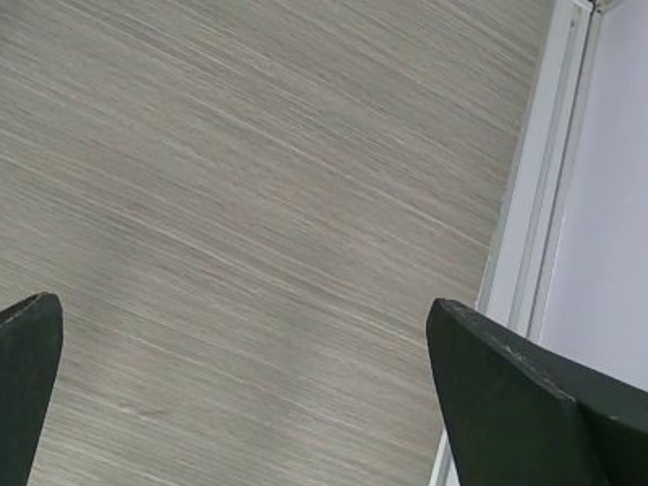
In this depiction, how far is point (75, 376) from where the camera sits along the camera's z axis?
341 mm

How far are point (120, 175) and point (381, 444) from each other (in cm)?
23.8

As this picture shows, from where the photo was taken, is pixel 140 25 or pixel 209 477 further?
pixel 140 25

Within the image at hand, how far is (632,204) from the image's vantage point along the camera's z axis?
20.61 inches

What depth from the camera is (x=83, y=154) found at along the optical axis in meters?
0.364

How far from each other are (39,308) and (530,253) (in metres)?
0.460

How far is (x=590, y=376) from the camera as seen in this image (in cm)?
10.0

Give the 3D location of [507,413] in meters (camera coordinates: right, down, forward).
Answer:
(0.029, 0.028, 0.106)

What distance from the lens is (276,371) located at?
15.53 inches

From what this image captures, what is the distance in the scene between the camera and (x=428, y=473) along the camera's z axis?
1.409ft

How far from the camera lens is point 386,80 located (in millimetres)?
473

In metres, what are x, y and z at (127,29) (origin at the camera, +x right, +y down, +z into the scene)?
(-0.125, -0.136, 0.390)

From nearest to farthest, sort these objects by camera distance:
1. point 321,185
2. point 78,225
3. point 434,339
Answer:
1. point 434,339
2. point 78,225
3. point 321,185

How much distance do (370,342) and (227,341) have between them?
0.325ft

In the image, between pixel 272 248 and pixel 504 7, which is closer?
pixel 272 248

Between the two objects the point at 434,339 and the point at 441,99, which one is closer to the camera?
the point at 434,339

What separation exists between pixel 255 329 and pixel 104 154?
0.463ft

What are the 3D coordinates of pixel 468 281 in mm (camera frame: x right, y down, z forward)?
(103, 27, 474)

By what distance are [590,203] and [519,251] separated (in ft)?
0.294

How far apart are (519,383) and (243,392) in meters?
0.300

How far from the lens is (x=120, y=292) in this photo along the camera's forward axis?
1.181ft

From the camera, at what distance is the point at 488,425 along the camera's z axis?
0.115 m

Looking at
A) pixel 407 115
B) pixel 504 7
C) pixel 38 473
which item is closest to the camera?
pixel 38 473
